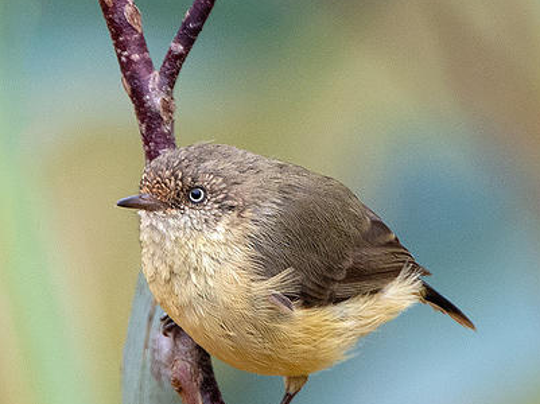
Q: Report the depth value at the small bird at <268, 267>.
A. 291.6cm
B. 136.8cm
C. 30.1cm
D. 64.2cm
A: C
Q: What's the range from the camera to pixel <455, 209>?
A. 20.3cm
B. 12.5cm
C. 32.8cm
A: C
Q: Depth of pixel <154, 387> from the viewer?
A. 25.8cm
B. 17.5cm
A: A
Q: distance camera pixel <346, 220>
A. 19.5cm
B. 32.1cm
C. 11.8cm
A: B
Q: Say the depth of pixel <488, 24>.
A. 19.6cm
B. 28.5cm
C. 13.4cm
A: B
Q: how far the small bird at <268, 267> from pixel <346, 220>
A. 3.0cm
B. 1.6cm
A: A
